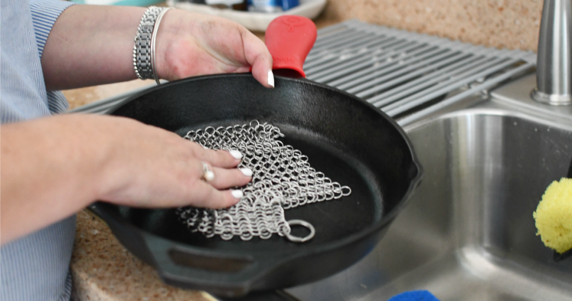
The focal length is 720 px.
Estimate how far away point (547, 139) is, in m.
0.75
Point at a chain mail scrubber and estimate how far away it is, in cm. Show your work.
Position in the image: (265, 186)
Edges: (177, 208), (348, 187)
Size in pixels = sqrt((348 - 177)^2 + (208 - 187)^2) = 172 px
Physical size: about 14.4 cm
Depth = focal length * physical size / size in pixels = 720 * 14.4 / 172 = 60.3 cm
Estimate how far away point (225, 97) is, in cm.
69.6
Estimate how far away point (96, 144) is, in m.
0.49
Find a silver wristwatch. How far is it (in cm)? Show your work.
Position in the image: (147, 43)
Edges: (142, 79), (152, 6)
Size in pixels = sqrt((152 - 142)^2 + (79 - 6)^2) = 74 px
Physical size: about 7.2 cm
Depth = focal length * physical size / size in pixels = 720 * 7.2 / 74 = 70.1 cm
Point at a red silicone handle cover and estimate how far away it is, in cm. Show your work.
Position in the image: (290, 42)
Edges: (286, 68), (294, 15)
Size in pixels = sqrt((294 - 286)^2 + (68 - 15)^2) = 54 px
Physical size: about 5.2 cm
Depth = focal length * physical size / size in pixels = 720 * 5.2 / 54 = 69.3 cm
